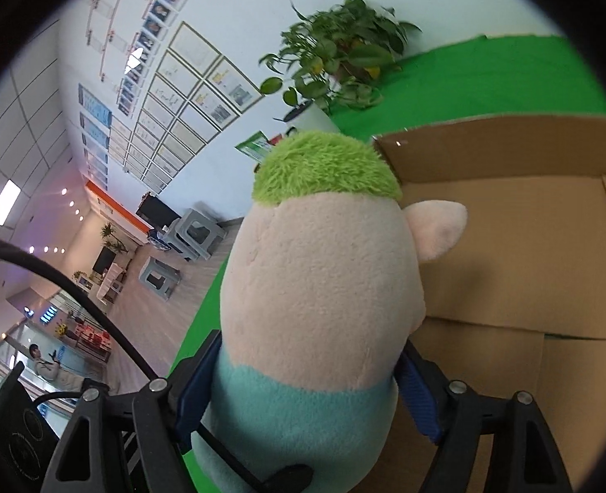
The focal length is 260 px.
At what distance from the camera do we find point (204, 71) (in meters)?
1.025

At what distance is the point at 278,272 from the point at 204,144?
181.7 centimetres

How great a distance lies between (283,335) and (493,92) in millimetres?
500

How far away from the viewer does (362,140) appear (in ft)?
1.469

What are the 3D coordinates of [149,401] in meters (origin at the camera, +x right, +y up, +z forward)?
(-0.051, -0.049, 0.060)

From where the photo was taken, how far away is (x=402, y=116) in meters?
0.415

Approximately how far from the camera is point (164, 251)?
401.9cm

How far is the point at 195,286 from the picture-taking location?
2.325m

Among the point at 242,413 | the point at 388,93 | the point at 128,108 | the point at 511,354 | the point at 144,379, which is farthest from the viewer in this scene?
the point at 144,379

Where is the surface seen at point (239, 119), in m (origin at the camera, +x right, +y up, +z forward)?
(-0.362, 0.729, 1.292)

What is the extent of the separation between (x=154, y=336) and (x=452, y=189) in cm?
300.2

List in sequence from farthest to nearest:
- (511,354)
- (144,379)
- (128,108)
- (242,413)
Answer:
(144,379)
(128,108)
(511,354)
(242,413)

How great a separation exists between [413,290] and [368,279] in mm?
23

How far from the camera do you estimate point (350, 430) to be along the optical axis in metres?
0.077

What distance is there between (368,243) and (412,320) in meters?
0.039

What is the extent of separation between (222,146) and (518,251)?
172.2cm

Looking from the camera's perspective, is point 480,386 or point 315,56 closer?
point 480,386

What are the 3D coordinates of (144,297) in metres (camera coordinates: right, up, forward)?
(-2.604, -0.786, 3.494)

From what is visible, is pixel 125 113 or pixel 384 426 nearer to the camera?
pixel 384 426

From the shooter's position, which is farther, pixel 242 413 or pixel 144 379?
pixel 144 379

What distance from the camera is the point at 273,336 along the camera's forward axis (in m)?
0.080

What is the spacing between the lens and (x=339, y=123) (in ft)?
1.882

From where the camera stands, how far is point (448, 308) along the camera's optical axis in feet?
0.570
